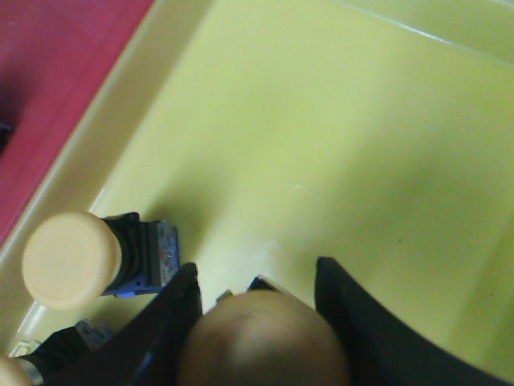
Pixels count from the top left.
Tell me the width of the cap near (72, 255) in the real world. 1.5 inches
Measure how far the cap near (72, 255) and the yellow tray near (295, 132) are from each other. 5.2 inches
